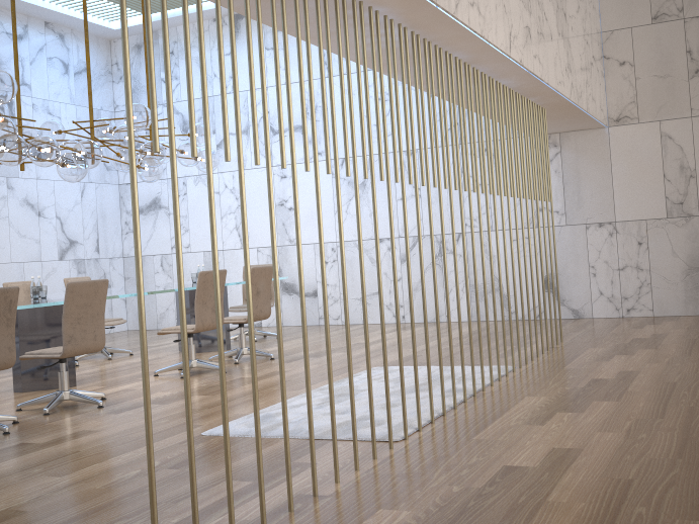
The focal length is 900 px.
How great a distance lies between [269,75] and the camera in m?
13.9

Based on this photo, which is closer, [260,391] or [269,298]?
[260,391]

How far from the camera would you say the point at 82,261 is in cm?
1416

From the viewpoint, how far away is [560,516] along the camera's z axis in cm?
359

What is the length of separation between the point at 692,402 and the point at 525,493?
7.70 ft

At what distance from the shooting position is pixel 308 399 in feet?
13.2

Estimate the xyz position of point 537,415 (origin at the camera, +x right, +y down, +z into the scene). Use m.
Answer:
(1.16, 0.94, 5.66)

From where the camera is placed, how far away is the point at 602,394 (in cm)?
629

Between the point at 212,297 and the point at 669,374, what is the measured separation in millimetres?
4116

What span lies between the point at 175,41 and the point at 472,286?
635 cm

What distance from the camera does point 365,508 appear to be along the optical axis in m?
3.82

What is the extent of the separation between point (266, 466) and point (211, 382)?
340 centimetres

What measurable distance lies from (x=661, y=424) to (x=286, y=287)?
914cm

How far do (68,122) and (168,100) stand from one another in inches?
459

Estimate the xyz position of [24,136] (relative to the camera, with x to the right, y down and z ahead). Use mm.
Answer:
(-3066, -1189, 8261)

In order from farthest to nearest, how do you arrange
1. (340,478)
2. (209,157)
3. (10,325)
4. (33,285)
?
(33,285) → (10,325) → (340,478) → (209,157)

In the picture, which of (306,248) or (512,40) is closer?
(512,40)

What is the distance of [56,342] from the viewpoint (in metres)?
8.15

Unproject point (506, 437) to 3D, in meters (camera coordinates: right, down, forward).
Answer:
(0.86, 0.97, 5.07)

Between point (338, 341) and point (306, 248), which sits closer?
point (338, 341)

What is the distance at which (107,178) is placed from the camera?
14.9 m

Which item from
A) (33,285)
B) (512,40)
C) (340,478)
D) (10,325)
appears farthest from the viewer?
(33,285)

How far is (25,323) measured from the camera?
26.4ft
